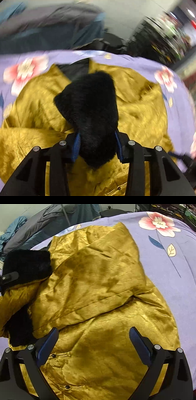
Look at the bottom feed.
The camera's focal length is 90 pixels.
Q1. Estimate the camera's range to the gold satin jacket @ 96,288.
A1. I'd estimate 15.3 cm.

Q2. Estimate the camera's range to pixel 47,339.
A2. I'd estimate 7.8 cm.

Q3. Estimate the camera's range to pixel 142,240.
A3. I'd estimate 20.0 cm.

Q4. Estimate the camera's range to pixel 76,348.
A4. I'd estimate 16.1 cm.

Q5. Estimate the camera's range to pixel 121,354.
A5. I'd estimate 13.9 cm.

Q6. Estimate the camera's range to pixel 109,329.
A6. I'd estimate 15.2 cm.

